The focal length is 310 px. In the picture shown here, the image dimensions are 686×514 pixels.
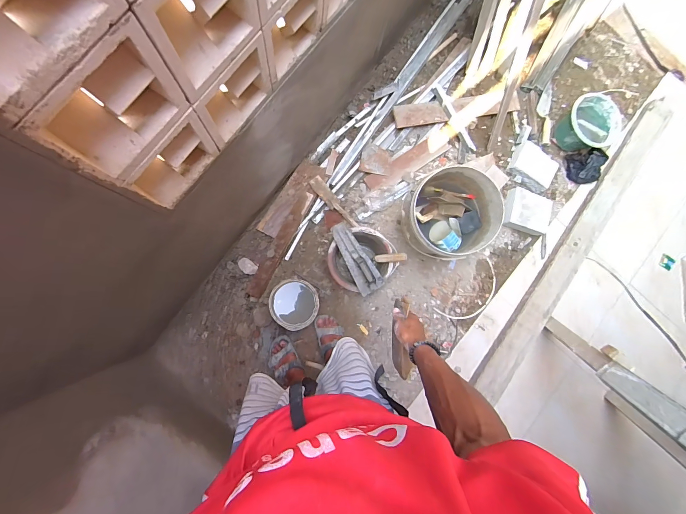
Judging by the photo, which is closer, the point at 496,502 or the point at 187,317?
the point at 496,502

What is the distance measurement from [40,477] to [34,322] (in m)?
0.316

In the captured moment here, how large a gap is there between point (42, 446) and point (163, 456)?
0.952 ft

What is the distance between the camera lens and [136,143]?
51.0 centimetres

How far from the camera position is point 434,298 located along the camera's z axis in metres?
1.344

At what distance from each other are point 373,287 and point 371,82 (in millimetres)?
923

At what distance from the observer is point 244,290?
4.139 ft

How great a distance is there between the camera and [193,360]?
1226 mm

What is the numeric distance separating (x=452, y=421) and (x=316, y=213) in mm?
1008

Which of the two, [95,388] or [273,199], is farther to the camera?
[273,199]

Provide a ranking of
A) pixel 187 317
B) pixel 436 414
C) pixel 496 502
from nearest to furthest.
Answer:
pixel 496 502, pixel 436 414, pixel 187 317

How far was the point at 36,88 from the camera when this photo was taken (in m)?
0.332

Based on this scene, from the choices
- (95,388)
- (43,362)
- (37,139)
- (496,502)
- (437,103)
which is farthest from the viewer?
(437,103)

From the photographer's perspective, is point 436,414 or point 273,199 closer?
point 436,414

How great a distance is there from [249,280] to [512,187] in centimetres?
119.6

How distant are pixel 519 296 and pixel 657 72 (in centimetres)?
135.6

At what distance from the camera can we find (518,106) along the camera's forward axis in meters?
1.416

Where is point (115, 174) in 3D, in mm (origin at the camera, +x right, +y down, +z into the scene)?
(-366, -133, 504)

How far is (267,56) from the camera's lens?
653 mm

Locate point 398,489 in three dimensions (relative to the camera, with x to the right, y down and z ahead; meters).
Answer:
(0.040, 0.166, 0.224)

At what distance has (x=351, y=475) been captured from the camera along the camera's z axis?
0.812 feet

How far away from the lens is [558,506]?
0.197 m

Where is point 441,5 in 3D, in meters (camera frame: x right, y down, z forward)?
(0.439, -1.124, 1.405)
